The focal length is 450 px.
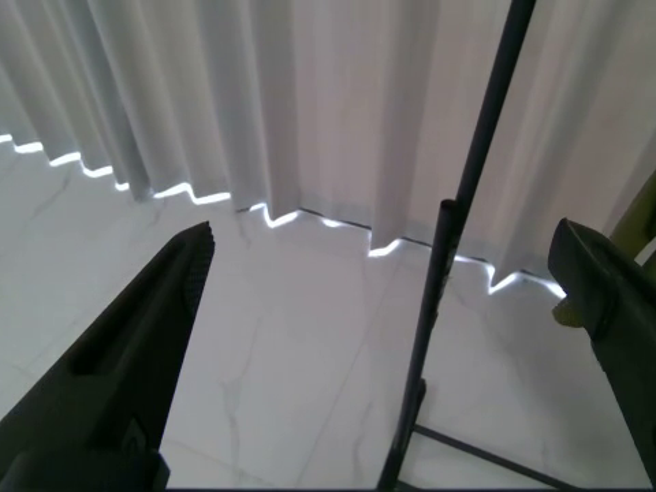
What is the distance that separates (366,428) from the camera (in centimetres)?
109.6

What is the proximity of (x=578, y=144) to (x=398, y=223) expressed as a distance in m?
0.593

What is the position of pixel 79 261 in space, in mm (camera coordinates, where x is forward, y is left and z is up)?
(1506, 824, -53)

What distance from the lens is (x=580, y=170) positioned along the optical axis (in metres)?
1.135

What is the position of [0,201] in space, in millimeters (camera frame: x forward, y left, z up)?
(1732, 1246, 170)

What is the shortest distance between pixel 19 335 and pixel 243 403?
0.698 meters

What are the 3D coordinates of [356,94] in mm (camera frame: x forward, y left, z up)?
(1222, -78, 415)

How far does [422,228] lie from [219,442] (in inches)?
35.20

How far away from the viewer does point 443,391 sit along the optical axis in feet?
3.774

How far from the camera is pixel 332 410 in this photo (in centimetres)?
113.3

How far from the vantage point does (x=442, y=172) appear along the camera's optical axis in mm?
1320

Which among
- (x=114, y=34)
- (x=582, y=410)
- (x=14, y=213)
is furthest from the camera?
(x=14, y=213)

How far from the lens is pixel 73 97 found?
1668 mm

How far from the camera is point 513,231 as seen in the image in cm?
128.3

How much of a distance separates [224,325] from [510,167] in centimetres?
93.6

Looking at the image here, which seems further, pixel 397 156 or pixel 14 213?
pixel 14 213

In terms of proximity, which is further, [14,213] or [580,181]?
[14,213]

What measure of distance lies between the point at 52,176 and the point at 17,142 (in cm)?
33.7

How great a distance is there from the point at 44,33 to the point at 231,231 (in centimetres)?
91.5

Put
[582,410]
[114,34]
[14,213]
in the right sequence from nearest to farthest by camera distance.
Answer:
[582,410]
[114,34]
[14,213]

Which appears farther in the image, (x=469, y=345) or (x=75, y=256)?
(x=75, y=256)

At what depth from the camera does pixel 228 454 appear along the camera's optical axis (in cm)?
106.1

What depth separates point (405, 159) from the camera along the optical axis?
52.05 inches
